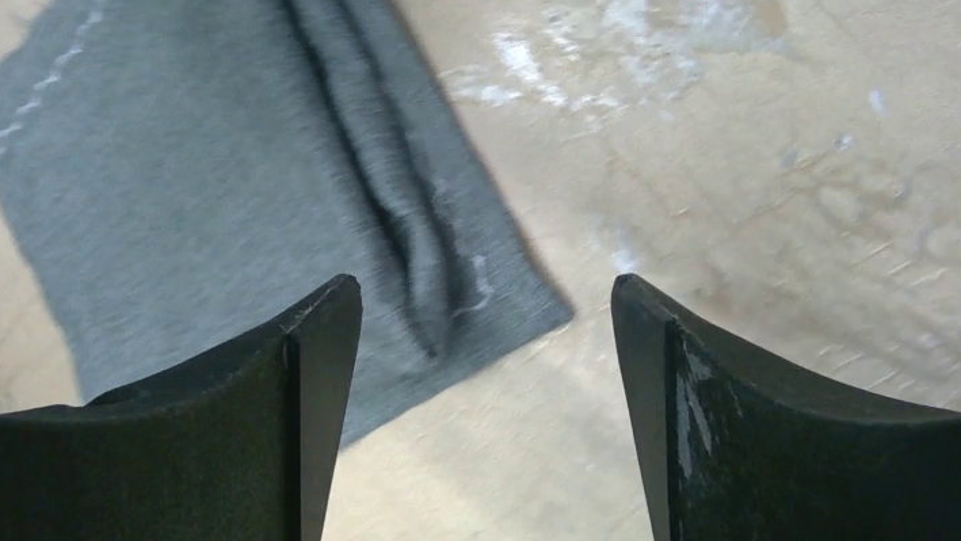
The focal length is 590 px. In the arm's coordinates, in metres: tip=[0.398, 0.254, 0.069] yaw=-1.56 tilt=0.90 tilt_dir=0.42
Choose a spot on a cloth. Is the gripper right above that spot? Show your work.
Cloth: at (228, 157)
Where the gripper would land: (565, 254)
Error right in the image ~ -0.157 m
Error up in the image ~ 0.034 m
Image right, in the arm's axes = (cos(yaw), sin(yaw)) = (cos(-1.56), sin(-1.56)) = (0.011, -1.000)
Image up, in the arm's axes = (-sin(yaw), cos(yaw)) = (1.000, 0.011)
Move = error right * image right + error up * image up = -0.157 * (0.011, -1.000) + 0.034 * (1.000, 0.011) = (0.032, 0.157) m
New position = tip + move = (0.398, 0.254) + (0.032, 0.157) = (0.430, 0.411) m
Distance to move = sqrt(0.032**2 + 0.157**2) = 0.160 m
Lined up (within 0.02 m)? 0.160 >= 0.02, so no
